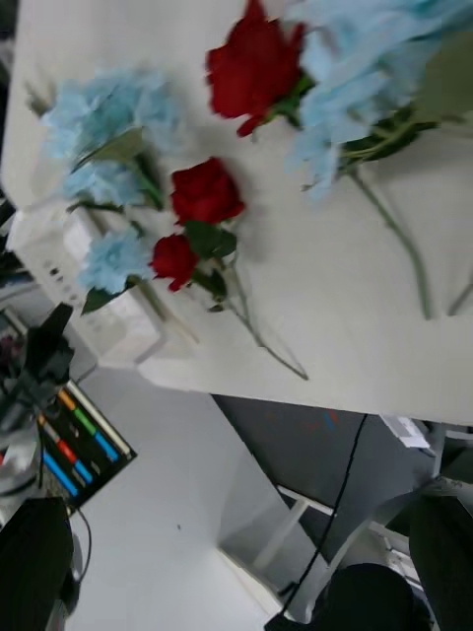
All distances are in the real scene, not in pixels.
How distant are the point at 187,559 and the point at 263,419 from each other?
1154 millimetres

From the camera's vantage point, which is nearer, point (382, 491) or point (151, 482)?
point (382, 491)

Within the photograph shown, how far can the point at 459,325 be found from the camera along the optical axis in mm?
369

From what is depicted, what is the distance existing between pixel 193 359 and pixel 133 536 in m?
2.223

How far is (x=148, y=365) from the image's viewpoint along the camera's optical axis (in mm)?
1130

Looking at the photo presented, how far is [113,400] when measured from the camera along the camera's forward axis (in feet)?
8.383

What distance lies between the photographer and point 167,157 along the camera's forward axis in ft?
1.676

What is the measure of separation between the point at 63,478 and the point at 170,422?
1.006 m

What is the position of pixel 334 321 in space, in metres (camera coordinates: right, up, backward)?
(0.128, -0.006, -0.484)

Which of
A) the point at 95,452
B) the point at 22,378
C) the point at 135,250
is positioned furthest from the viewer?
the point at 95,452

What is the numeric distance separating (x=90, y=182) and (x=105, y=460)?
1706 millimetres

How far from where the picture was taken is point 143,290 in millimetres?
822

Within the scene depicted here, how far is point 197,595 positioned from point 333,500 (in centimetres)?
118.9

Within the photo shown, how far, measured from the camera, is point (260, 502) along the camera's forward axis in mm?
3145

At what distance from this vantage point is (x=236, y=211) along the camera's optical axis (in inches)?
17.61

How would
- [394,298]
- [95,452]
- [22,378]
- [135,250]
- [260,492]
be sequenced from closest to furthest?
[394,298], [22,378], [135,250], [95,452], [260,492]

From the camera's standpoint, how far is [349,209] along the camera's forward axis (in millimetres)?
374

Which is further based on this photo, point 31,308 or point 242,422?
point 242,422

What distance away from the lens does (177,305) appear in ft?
2.476

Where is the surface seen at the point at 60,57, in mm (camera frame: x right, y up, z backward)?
(-240, 364, -537)

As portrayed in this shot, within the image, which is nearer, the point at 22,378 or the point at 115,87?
the point at 115,87

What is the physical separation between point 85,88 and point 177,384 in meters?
0.769

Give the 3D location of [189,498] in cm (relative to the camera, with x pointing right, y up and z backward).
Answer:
(-30.2, -131.4, -279.1)
